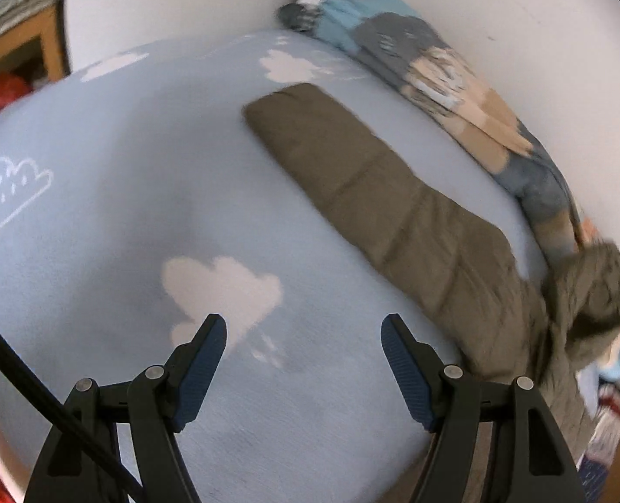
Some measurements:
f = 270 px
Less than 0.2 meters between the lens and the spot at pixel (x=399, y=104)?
No.
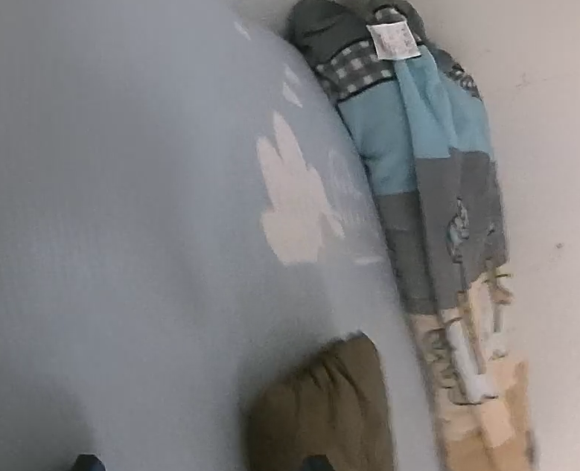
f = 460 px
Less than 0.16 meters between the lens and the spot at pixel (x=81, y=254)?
Yes.
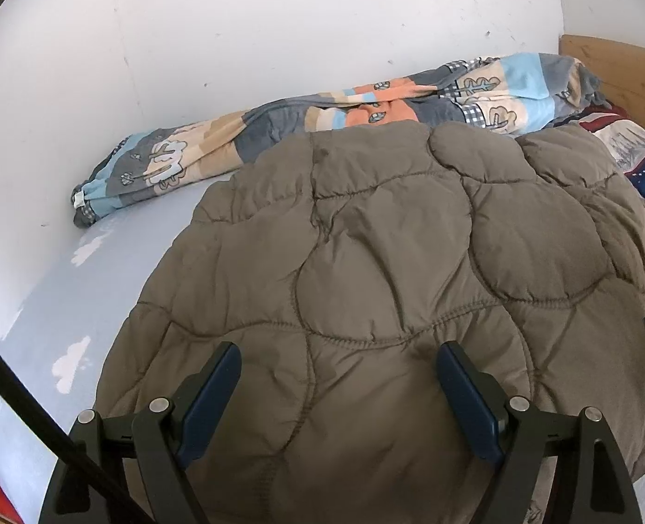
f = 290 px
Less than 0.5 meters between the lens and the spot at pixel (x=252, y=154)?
No.
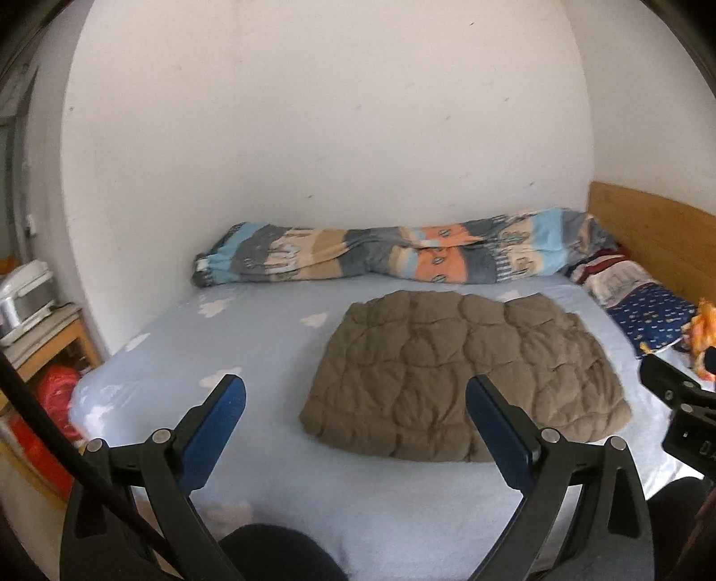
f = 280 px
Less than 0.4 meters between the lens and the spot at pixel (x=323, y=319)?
No.
